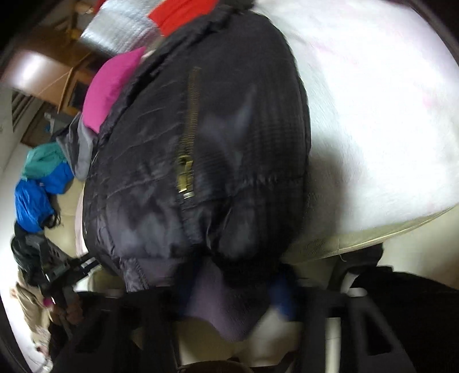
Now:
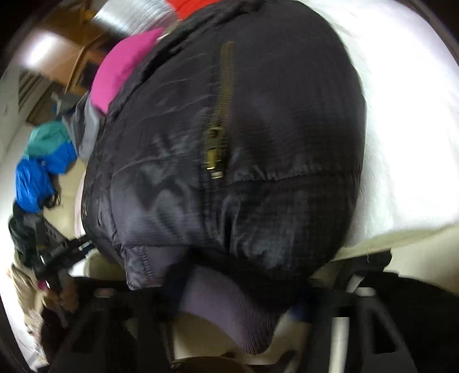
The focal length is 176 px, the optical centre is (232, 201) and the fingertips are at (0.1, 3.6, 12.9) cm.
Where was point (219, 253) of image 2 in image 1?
[200, 261]
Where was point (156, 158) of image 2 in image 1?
[141, 183]
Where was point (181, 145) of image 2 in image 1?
[159, 170]
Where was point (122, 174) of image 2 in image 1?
[115, 197]
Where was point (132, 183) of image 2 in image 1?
[124, 205]
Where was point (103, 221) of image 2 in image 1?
[102, 238]
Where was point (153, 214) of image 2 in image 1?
[142, 230]
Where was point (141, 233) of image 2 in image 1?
[134, 246]
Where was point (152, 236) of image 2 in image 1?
[143, 249]
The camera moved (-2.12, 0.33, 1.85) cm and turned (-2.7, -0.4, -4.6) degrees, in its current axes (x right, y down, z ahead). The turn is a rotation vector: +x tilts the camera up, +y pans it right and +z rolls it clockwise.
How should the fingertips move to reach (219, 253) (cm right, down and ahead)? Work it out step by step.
In image 1: (200, 261)
Lens distortion: too large to triangulate
Depth ≈ 10.1 cm
Right of the camera = (x - centre x) · depth / focal length = (219 - 232) · 10.1 / 176 = -0.7 cm
Down from the camera = (y - centre y) · depth / focal length = (253 - 201) · 10.1 / 176 = 3.0 cm
Offset = (right, down, depth) - fingertips = (-0.7, 3.0, 10.1) - (0.1, 3.6, 12.9) = (-0.8, -0.6, -2.8) cm
Between the fingers? maybe
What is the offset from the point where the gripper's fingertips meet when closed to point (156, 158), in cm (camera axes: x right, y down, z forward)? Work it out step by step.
In image 1: (141, 183)
Lens distortion: too large to triangulate
Depth ≈ 12.3 cm
Right of the camera ≈ -5.8 cm
Down from the camera ≈ -3.3 cm
Offset = (right, down, depth) - fingertips = (-5.8, -3.3, 12.3) - (0.1, 3.6, 12.9) = (-5.9, -6.9, -0.6) cm
Between the fingers? no
